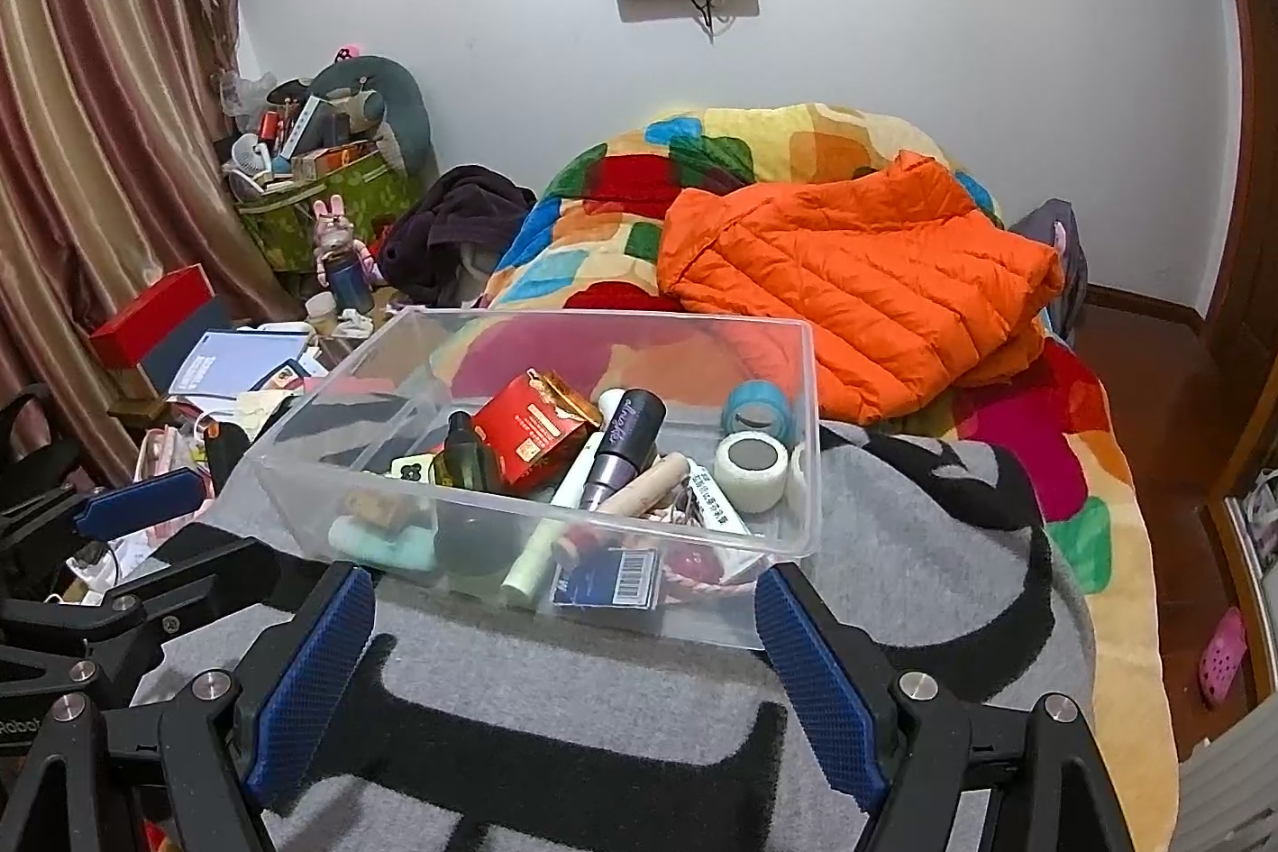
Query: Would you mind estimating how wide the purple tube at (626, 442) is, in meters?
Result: Close to 0.028 m.
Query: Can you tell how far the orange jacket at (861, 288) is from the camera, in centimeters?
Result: 47.1 cm or so.
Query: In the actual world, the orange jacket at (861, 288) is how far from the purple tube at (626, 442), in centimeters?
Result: approx 35.0 cm
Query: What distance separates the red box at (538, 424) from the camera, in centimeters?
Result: The red box at (538, 424) sits about 30.8 cm away.
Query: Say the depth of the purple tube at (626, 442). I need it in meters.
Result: Depth: 0.280 m.
